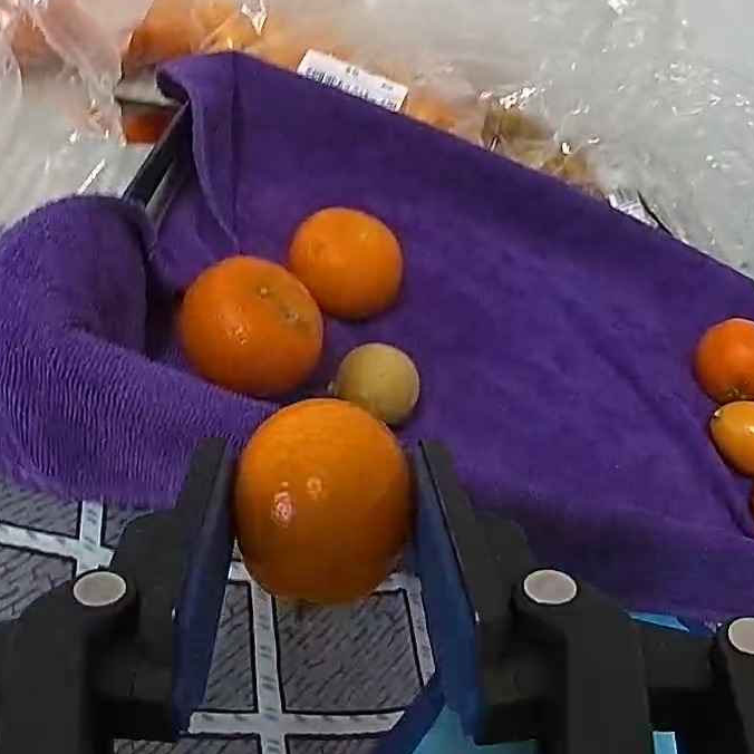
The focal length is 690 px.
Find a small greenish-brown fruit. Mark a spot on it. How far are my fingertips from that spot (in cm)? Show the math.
Where the fingertips would meet: pixel (321, 462), depth ≈ 13.1 cm
Small greenish-brown fruit: pixel (378, 377), depth ≈ 19.5 cm
Ahead = object depth - fingertip depth = 19.5 - 13.1 = 6.4 cm
Right of the fingertips ≈ 1.6 cm
Down from the fingertips ≈ -0.8 cm
Total distance = √(ahead² + right² + down²) = √(6.4² + 1.6² + (-0.8)²) = 6.6 cm
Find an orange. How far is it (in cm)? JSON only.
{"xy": [322, 498], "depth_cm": 10.0}
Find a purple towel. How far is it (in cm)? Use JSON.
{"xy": [552, 321], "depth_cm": 28.8}
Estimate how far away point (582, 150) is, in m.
0.366
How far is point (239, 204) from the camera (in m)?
0.266
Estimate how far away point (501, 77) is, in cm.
38.8
